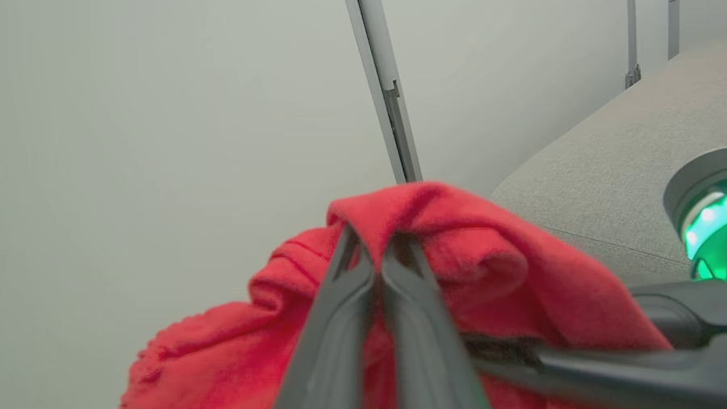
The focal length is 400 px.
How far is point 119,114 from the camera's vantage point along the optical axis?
0.52 meters

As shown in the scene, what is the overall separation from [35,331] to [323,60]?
558mm

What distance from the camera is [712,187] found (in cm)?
12.3

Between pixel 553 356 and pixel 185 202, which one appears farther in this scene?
pixel 185 202

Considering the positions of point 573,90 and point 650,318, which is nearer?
point 650,318

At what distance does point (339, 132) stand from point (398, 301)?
2.166ft

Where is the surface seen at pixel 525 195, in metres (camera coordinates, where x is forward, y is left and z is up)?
(0.548, -0.232, 0.013)

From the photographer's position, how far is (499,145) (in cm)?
99.6

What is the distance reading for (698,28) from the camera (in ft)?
3.84

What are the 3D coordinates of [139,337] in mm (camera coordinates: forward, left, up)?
(584, 320, -191)

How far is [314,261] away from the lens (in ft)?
0.33

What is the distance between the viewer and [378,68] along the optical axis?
744 millimetres

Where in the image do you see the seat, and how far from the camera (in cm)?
(678, 123), 54.1 cm

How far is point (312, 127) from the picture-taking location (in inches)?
26.79

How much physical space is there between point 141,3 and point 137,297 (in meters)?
0.40

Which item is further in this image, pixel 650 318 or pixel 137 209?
pixel 137 209

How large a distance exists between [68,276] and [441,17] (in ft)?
2.54

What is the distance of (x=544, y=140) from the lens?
1.11 metres
